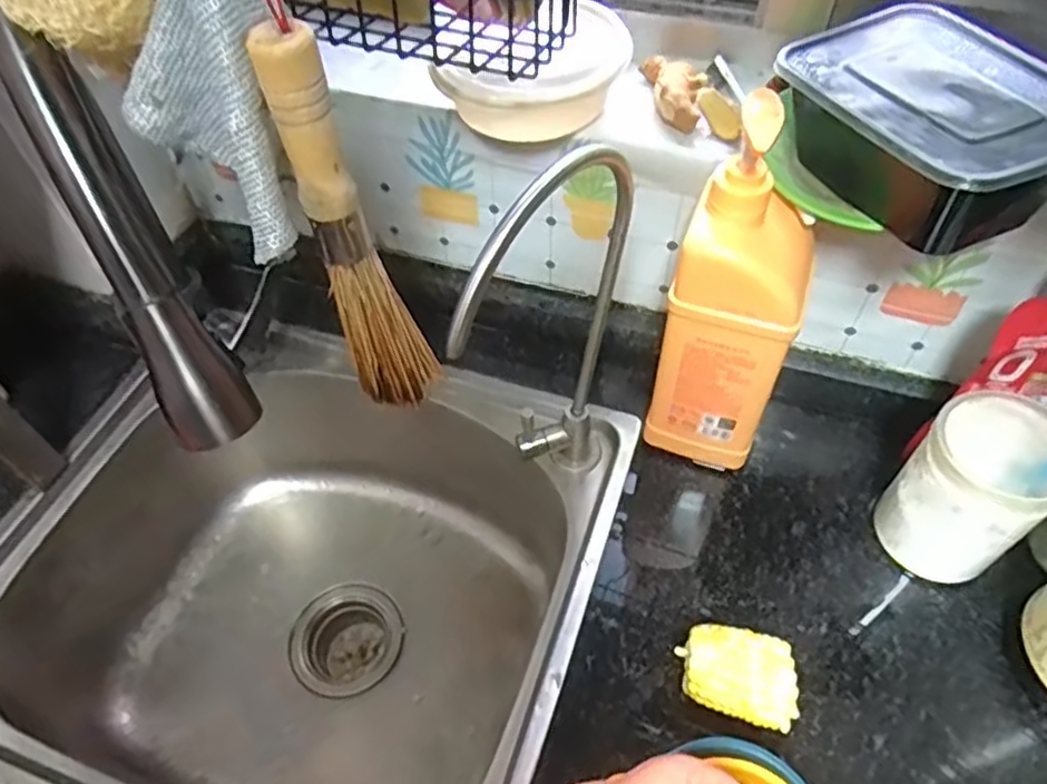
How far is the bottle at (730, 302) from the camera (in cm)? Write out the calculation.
Opposite edges: (776, 92), (682, 457)
Actual size across the line of sight ≈ 26.0 cm
Size in pixels = sqrt((776 - 682)^2 + (457 - 92)^2) = 377 px
Focal length ≈ 720 px
Depth = focal length * actual size / size in pixels = 720 * 26.0 / 377 = 49.7 cm
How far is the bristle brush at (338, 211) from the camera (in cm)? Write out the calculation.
Opposite edges: (264, 21), (412, 404)
Actual size across the line of sight ≈ 23.3 cm
Size in pixels = sqrt((412 - 264)^2 + (404 - 21)^2) = 411 px
Depth = focal length * actual size / size in pixels = 720 * 23.3 / 411 = 40.8 cm
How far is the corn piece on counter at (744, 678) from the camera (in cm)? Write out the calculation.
Opposite edges: (674, 653), (799, 688)
Actual size across the line of sight ≈ 8.3 cm
Size in pixels = sqrt((799 - 674)^2 + (688 - 653)^2) = 130 px
Depth = focal length * actual size / size in pixels = 720 * 8.3 / 130 = 46.0 cm
